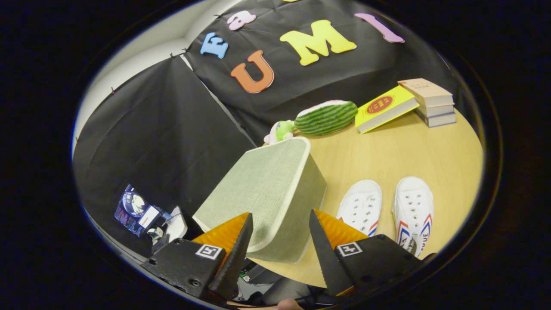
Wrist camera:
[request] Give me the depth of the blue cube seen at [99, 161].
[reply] This photo doesn't show any blue cube.
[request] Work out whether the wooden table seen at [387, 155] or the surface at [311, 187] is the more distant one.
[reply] The wooden table seen at [387, 155] is further.
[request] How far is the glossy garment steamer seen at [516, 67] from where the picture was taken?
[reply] I'd need a view that shows the glossy garment steamer, and this one doesn't.
